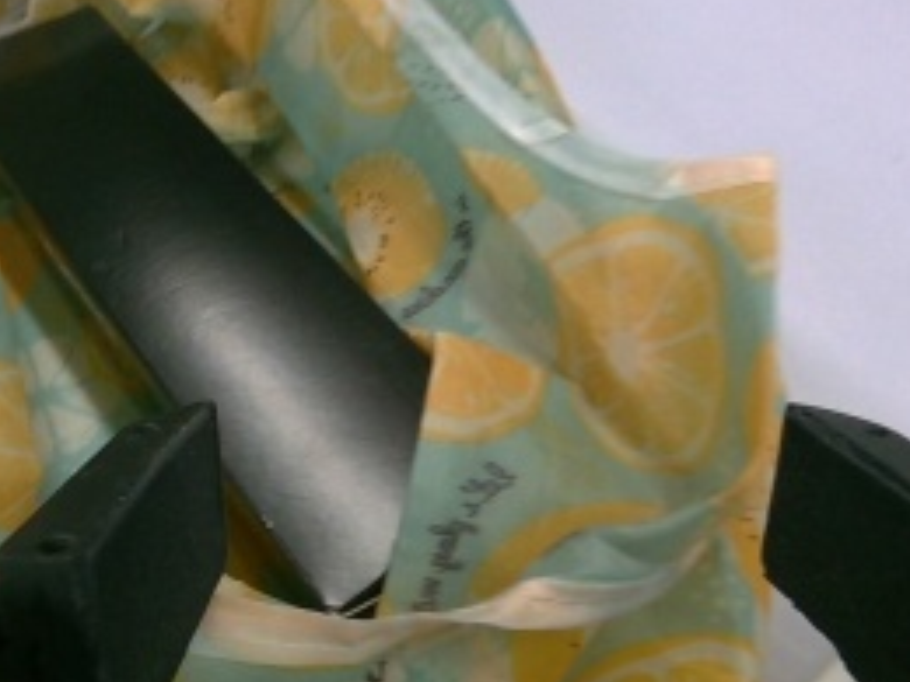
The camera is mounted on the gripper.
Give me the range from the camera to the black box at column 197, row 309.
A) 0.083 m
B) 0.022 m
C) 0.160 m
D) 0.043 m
C) 0.160 m
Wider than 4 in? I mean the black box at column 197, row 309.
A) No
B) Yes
A) No
